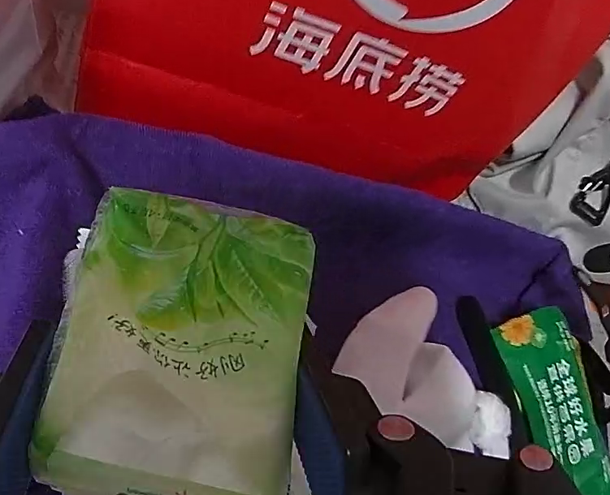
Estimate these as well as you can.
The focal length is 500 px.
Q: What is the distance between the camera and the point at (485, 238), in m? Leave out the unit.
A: 0.292
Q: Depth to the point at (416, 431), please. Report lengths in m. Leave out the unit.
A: 0.086
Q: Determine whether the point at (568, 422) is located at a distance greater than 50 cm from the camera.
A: no
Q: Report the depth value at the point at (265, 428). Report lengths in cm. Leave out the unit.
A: 9.7
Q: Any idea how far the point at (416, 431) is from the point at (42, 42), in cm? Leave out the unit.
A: 20.4
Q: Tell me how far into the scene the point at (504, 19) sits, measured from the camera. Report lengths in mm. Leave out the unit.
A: 183
